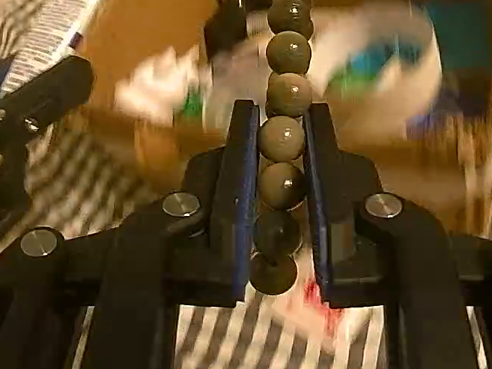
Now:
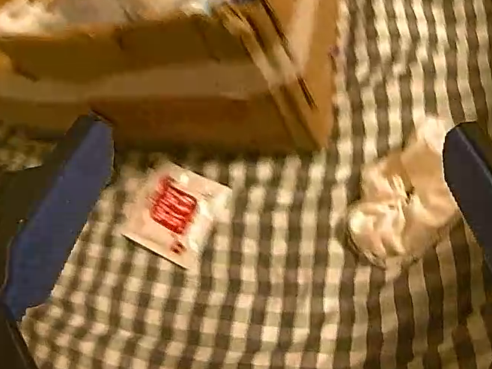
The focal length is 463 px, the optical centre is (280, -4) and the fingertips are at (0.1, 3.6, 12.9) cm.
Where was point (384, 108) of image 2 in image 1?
out of view
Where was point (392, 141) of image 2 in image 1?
out of view
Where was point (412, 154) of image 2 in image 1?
out of view
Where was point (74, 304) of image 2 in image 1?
out of view
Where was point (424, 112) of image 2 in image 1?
out of view
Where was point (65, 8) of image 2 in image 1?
[217, 69]
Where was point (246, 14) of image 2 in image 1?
[474, 136]
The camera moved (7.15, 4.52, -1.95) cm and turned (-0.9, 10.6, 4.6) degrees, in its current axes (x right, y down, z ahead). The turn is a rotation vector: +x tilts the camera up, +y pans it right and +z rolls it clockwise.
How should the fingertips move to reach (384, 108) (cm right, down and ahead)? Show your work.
Same point in image 1: out of view, so can't triangulate
Depth: about 32.3 cm
Right of the camera: about 7.6 cm
Down from the camera: about 8.1 cm
From the fingertips = (right, down, depth) - fingertips = (7.6, 8.1, 32.3) - (0.1, 3.6, 12.9) = (7.5, 4.5, 19.4) cm
Between the fingers? no
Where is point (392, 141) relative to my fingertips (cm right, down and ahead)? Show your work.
Same point in image 1: out of view, so can't triangulate
Depth: about 30.9 cm
Right of the camera: about 7.9 cm
Down from the camera: about 10.2 cm
From the fingertips = (right, down, depth) - fingertips = (7.9, 10.2, 30.9) - (0.1, 3.6, 12.9) = (7.8, 6.6, 18.0) cm
Between the fingers? no
